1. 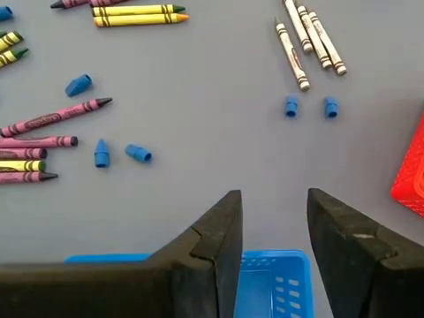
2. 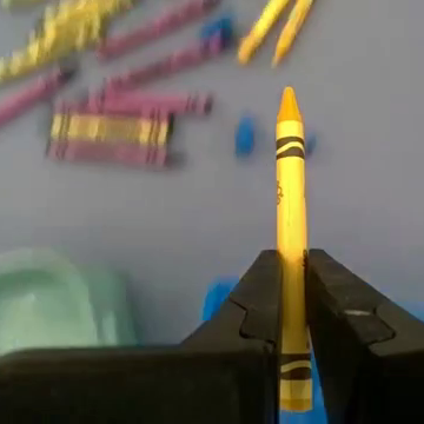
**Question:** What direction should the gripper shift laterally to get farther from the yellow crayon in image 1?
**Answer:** Right

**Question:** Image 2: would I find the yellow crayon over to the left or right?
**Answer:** Right

